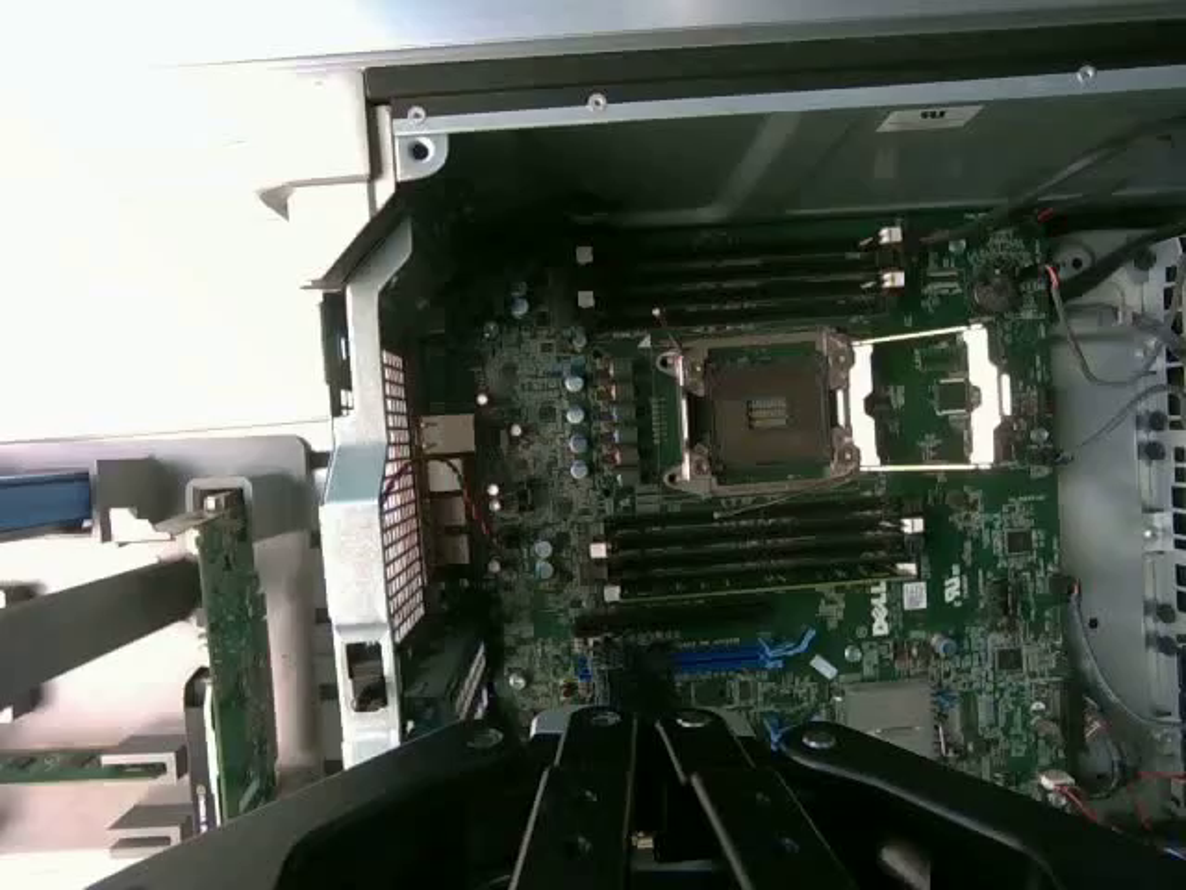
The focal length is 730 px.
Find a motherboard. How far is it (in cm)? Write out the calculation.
Position in the image: (747, 473)
Edge pixels: (437, 530), (1057, 503)
Size in the image = √((1057 - 437)² + (530 - 503)²) = 621 px
Physical size ≈ 30.1 cm
Distance = focal length × physical size / size in the image = 730 × 30.1 / 621 = 35.4 cm
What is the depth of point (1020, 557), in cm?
35.6
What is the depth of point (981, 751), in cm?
35.9
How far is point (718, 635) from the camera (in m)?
0.354
